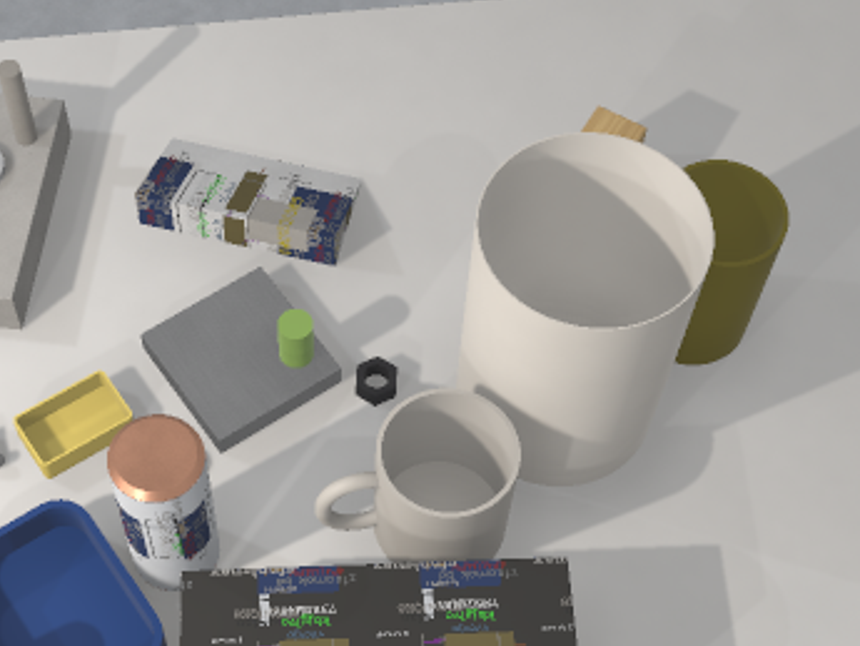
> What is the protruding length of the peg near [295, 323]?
approximately 4cm
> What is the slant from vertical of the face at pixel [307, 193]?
approximately 65°
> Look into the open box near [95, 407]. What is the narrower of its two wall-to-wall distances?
approximately 4cm
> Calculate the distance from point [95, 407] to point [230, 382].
approximately 9cm
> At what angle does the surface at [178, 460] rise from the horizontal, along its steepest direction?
approximately 0°
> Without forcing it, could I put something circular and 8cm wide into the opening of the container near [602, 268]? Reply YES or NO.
YES
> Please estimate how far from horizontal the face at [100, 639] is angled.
approximately 0°
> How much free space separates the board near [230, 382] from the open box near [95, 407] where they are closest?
approximately 3cm
